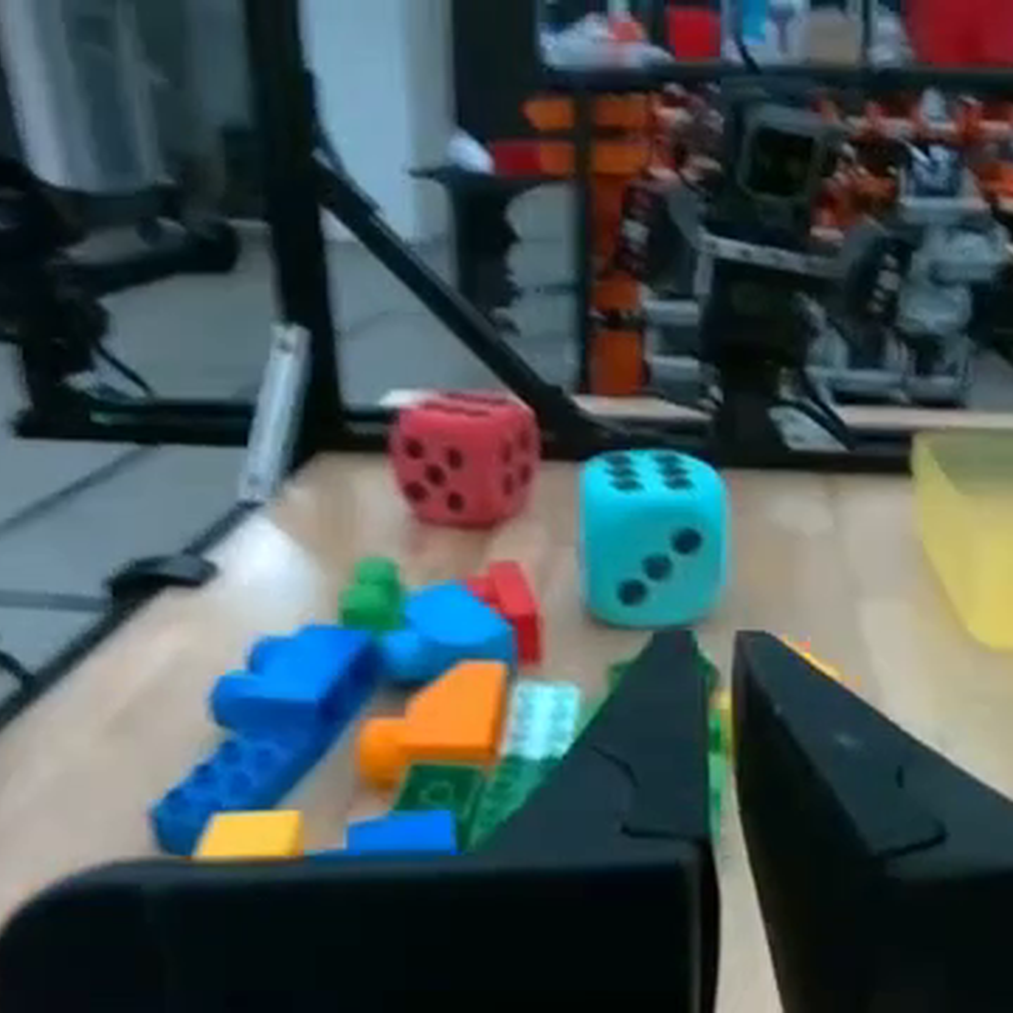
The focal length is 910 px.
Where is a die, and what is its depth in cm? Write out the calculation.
Location: (651, 491)
Edges: (581, 538), (727, 538)
Apparent size = 727 − 581 = 146 px
Real size ≈ 8.1 cm
Depth = focal length × real size / apparent size = 910 × 8.1 / 146 = 50.5 cm
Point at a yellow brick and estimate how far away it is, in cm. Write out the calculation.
Location: (246, 834)
Edges: (204, 835), (302, 835)
Apparent size = 302 − 204 = 98 px
Real size ≈ 3.5 cm
Depth = focal length × real size / apparent size = 910 × 3.5 / 98 = 32.5 cm
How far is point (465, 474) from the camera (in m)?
0.621
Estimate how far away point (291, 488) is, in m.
0.705
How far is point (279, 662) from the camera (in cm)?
42.6
